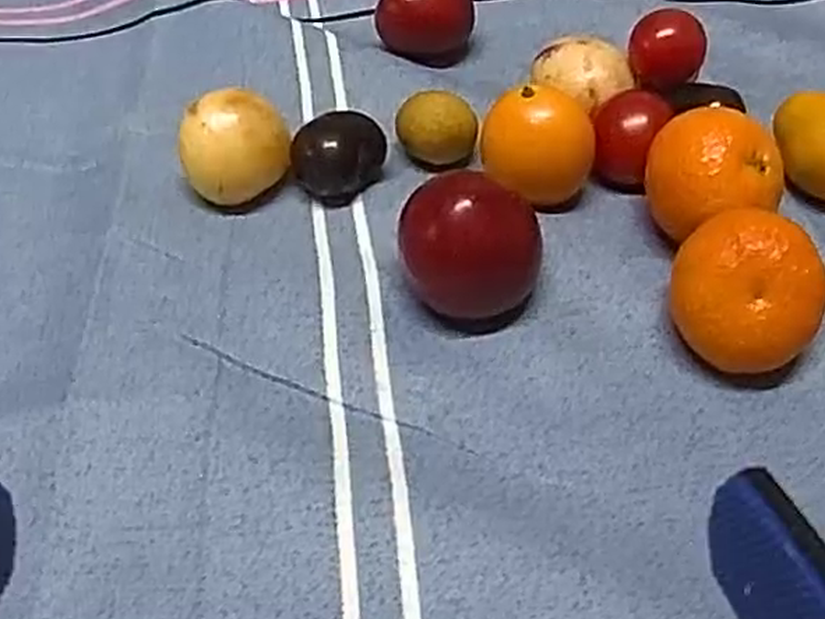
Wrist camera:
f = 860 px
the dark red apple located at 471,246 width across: 3.8 cm.
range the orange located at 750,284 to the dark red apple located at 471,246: 7.4 cm.
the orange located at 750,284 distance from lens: 20.4 cm.
